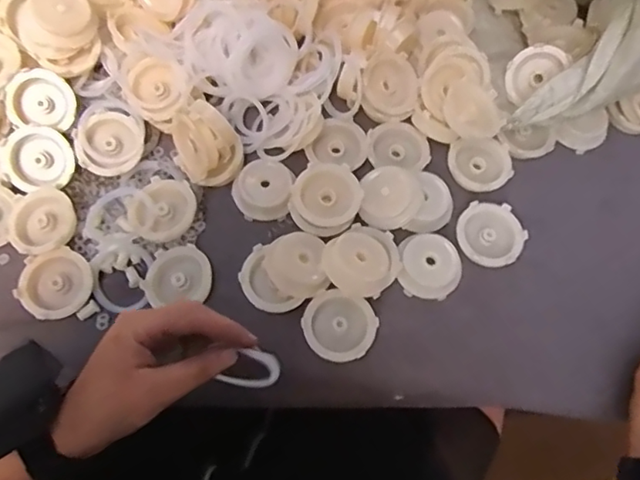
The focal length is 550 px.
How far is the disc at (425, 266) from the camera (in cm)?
43.5
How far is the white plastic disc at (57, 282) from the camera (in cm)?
42.2
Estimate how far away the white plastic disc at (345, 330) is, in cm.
41.4
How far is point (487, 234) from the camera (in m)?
0.440
